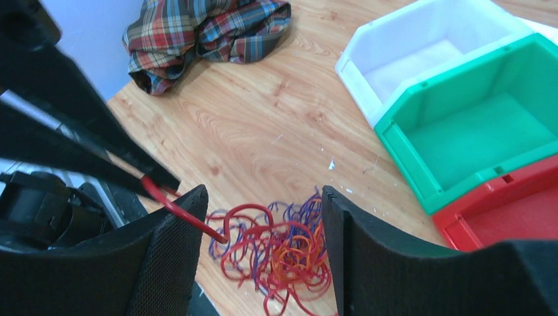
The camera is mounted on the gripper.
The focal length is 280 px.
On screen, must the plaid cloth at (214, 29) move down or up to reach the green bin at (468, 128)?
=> down
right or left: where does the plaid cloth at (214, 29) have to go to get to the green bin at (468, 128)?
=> right
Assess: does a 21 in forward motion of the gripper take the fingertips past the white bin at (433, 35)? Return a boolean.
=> True
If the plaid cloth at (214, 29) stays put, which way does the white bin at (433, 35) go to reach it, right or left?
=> left
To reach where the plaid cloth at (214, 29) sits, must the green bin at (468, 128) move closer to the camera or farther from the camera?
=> farther
